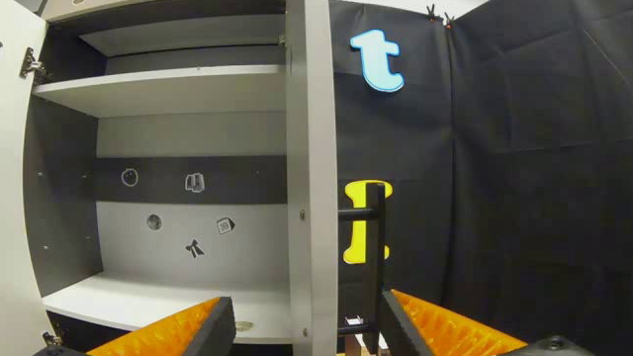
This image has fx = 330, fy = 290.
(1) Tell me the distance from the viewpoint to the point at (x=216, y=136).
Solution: 68.5 cm
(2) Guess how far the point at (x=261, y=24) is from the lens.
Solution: 53.9 cm
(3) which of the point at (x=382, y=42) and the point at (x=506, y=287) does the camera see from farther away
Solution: the point at (x=382, y=42)
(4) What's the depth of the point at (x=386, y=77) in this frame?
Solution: 105.5 cm
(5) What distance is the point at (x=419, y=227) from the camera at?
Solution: 106.1 cm
